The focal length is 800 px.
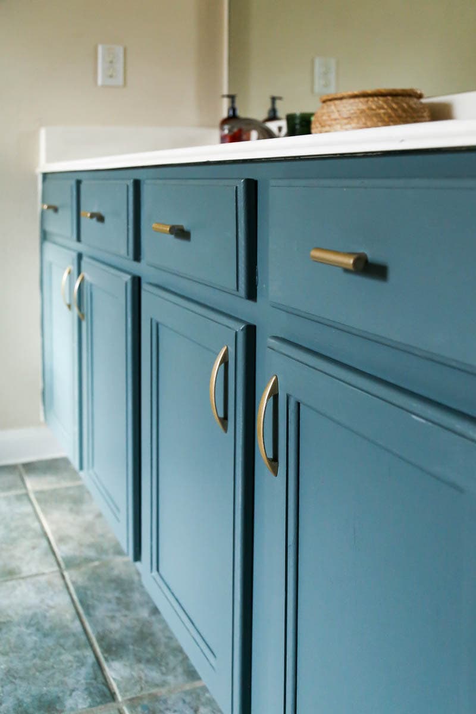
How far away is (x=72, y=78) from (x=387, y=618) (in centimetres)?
214

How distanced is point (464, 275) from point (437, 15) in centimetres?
108

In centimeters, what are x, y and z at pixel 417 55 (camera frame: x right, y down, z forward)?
(35, -59, 157)

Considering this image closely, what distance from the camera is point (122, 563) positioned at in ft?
6.20

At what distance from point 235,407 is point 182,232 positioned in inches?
12.9

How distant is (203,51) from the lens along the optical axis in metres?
2.55

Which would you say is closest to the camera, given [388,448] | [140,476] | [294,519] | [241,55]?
[388,448]

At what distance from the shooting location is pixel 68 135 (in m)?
2.42

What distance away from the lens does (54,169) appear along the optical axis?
2.27 metres

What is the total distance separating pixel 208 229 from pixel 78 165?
3.15 feet

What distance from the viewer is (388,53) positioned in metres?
1.67

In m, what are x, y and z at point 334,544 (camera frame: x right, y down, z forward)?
(0.10, 0.20, 0.83)

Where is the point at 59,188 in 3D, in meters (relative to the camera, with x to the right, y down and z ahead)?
(-0.49, -0.46, 2.21)

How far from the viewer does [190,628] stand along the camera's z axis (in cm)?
131

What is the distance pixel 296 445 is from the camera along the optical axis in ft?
2.92

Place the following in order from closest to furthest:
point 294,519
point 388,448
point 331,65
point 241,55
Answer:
1. point 388,448
2. point 294,519
3. point 331,65
4. point 241,55

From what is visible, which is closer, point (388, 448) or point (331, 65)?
point (388, 448)

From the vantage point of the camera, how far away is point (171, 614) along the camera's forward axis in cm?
141

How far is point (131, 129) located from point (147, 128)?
0.05 m

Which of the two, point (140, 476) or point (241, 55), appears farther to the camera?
point (241, 55)

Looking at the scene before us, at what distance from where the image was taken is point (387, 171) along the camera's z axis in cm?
72

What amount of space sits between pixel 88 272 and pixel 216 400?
0.91 m

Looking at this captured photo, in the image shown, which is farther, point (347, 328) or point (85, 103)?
point (85, 103)
